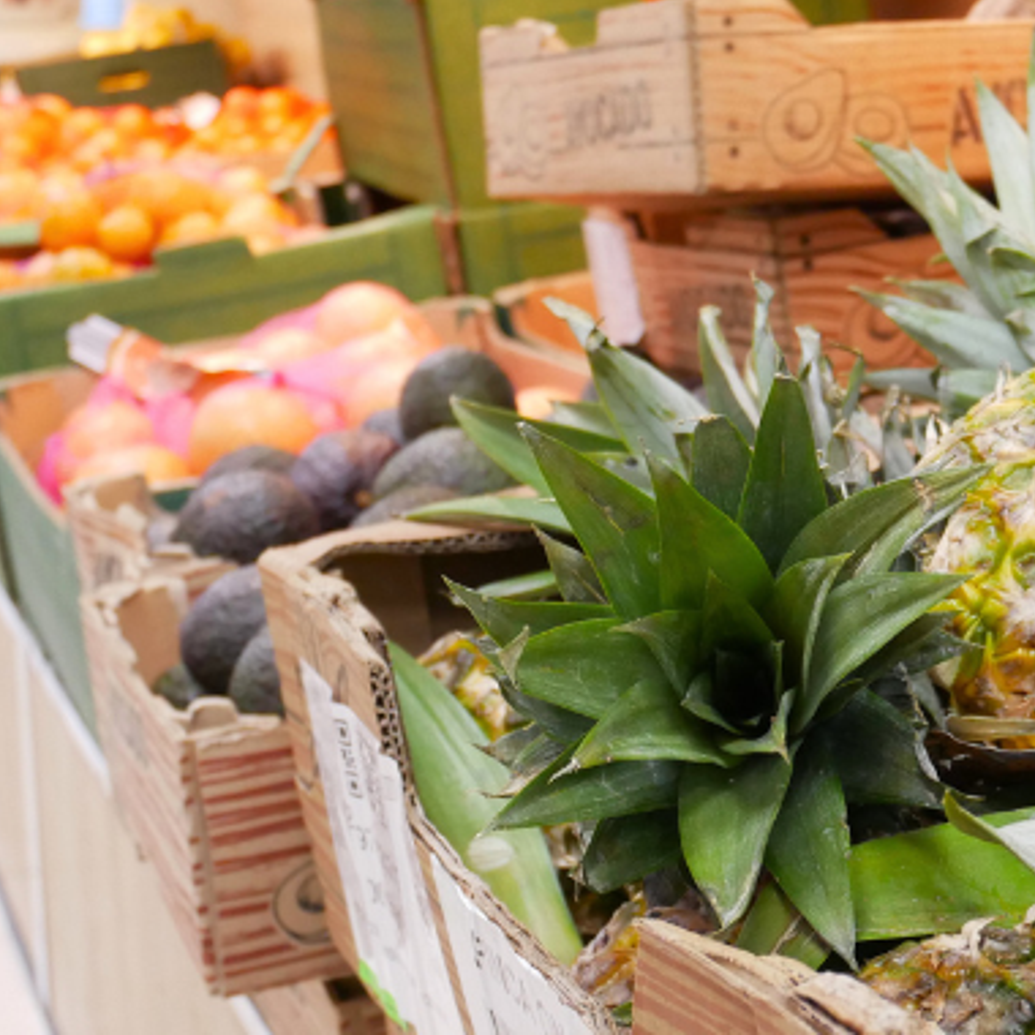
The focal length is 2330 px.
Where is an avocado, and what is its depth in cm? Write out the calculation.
Location: (246, 516)
Opposite edges: (178, 524), (317, 510)
Size in pixels = √((317 - 178)² + (524 - 510)²) = 140 px
Real size ≈ 7.1 cm
Distance from the camera = focal length × real size / size in pixels = 2330 × 7.1 / 140 = 118.2 cm
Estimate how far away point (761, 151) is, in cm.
109.0
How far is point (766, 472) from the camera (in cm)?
71.3
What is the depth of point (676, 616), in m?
0.690
